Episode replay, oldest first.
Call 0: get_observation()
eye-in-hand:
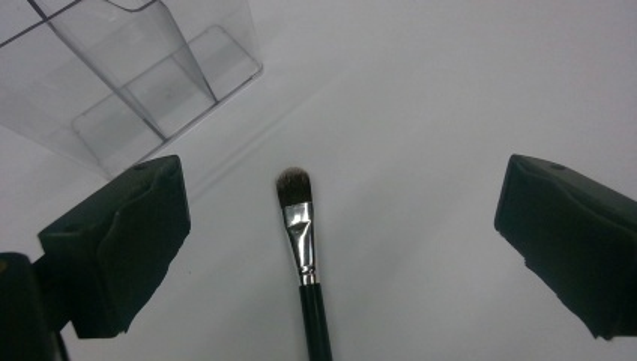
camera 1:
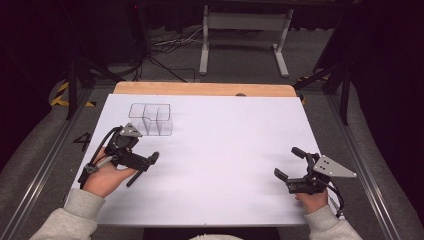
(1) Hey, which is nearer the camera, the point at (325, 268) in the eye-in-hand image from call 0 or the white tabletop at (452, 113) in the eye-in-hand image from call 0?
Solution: The point at (325, 268) in the eye-in-hand image from call 0.
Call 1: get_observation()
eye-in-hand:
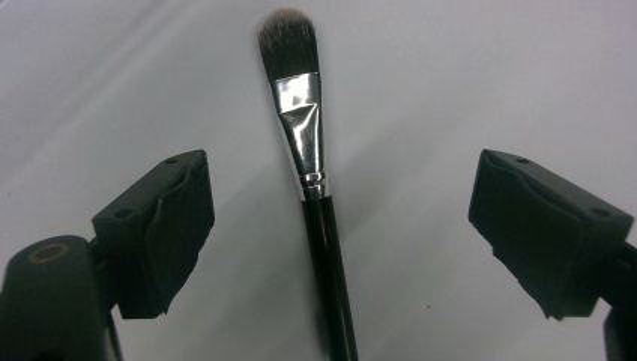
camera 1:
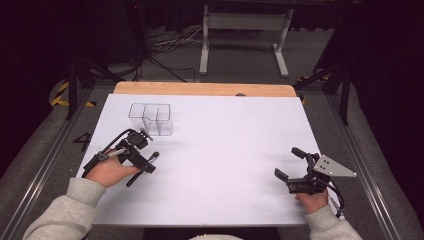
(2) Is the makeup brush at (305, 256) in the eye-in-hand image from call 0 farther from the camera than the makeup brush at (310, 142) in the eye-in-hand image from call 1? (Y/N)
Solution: Y.
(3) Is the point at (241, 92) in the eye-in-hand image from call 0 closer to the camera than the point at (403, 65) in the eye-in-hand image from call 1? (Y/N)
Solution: N.
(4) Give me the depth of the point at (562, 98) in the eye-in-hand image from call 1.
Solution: 14 centimeters.
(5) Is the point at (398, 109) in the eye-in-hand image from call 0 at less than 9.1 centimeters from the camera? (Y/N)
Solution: N.
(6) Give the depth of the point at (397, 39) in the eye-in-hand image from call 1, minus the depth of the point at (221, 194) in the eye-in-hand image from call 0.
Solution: -7 centimeters.
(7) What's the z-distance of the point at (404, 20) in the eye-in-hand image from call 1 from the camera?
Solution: 13 centimeters.
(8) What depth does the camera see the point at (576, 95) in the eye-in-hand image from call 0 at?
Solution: 22 centimeters.
